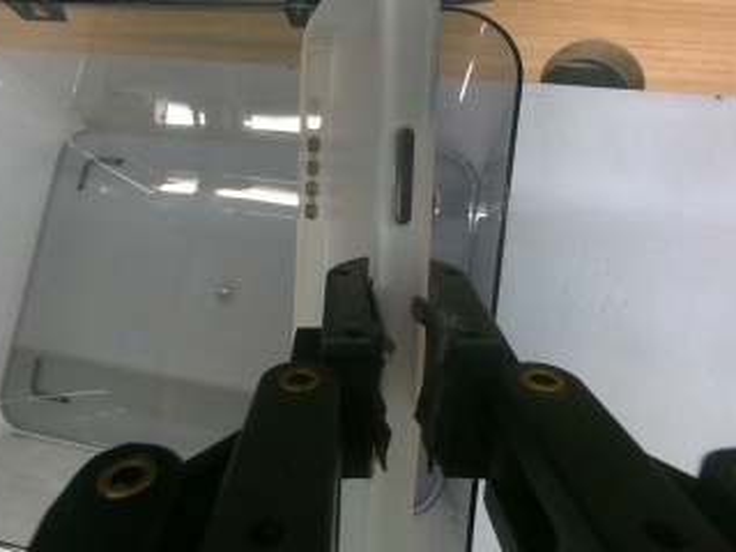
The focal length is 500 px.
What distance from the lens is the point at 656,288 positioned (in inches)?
8.69

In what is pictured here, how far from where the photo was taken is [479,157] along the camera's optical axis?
23.8 cm

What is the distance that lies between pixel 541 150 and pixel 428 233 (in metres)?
0.17

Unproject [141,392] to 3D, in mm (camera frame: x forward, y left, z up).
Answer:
(238, 111, -57)

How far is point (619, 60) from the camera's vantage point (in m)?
0.26

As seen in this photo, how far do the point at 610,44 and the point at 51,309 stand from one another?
0.32 metres

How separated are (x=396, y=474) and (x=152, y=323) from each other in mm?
189

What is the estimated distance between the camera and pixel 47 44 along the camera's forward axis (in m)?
0.20

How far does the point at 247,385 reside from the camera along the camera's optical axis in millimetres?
233

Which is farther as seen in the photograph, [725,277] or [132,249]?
[132,249]

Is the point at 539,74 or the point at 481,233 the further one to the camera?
the point at 539,74

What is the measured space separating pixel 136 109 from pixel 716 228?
287 millimetres

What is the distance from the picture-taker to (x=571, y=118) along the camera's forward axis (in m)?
0.24

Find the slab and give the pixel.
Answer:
[369,139]

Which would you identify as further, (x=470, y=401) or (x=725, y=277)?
(x=725, y=277)

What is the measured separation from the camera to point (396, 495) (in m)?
0.09

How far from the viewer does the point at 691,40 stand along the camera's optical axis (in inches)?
10.13

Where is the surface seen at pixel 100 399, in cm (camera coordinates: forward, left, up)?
(24.0, 13.3, -6.1)
